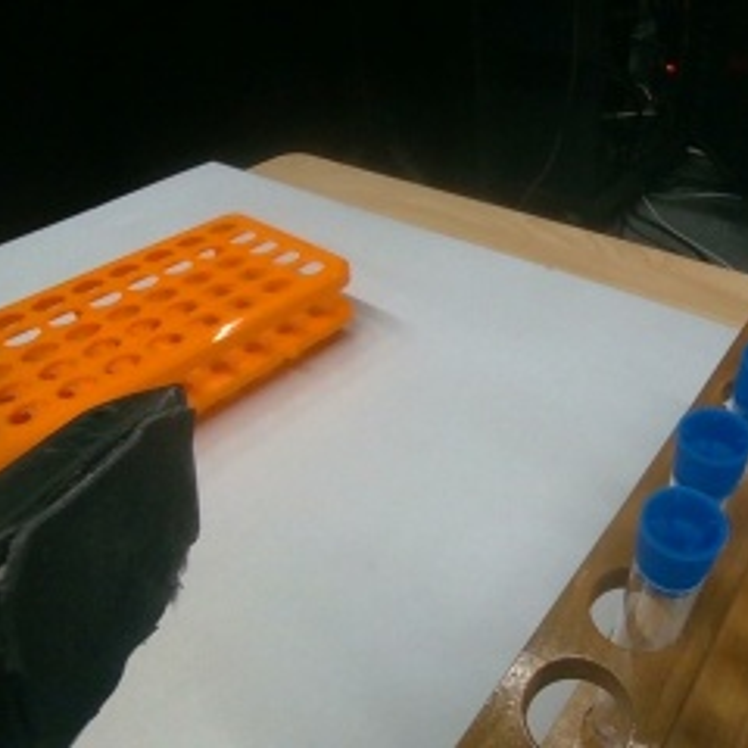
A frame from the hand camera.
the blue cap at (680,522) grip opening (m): 0.016
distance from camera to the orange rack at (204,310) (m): 0.356
